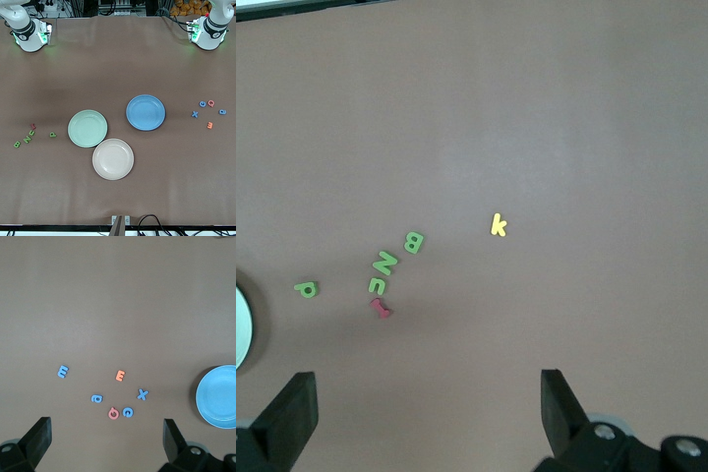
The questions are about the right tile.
the green letters at (383, 262) range from camera - 59 cm
depth to the spot at pixel (397, 208) - 59 cm
the spot at pixel (636, 273) depth - 62 cm
camera range to the spot at pixel (641, 450) - 10 cm
the spot at pixel (583, 365) range from camera - 63 cm
